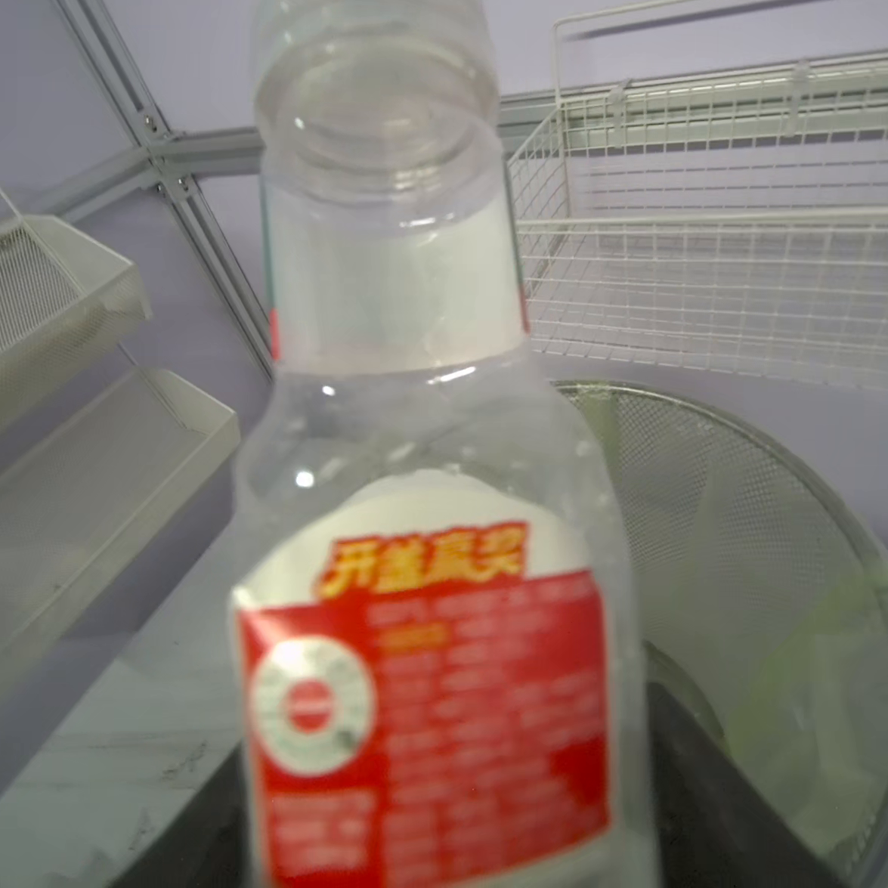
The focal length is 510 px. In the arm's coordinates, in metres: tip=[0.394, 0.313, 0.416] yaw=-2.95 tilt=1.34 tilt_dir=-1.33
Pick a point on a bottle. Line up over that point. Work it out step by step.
Bottle: at (434, 606)
Going straight down, the gripper lands at: (471, 714)
Error right in the image ≈ 0.006 m (measured parallel to the ground, though from here the point appears left of the landing spot)
Error up in the image ≈ -0.009 m (measured parallel to the ground, though from here the point appears above the landing spot)
Image right, in the arm's axes = (cos(yaw), sin(yaw)) = (cos(-2.95), sin(-2.95)) = (-0.982, -0.190)
Image up, in the arm's axes = (-sin(yaw), cos(yaw)) = (0.190, -0.982)
Move = error right * image right + error up * image up = 0.006 * (-0.982, -0.190) + (-0.009) * (0.190, -0.982) = (-0.008, 0.008) m
Goal = tip + move = (0.394, 0.313) + (-0.008, 0.008) = (0.386, 0.321) m
Distance to move = sqrt((-0.008)^2 + 0.008^2) = 0.011 m
Lined up to begin with (within 0.02 m)? 0.011 < 0.02, so yes
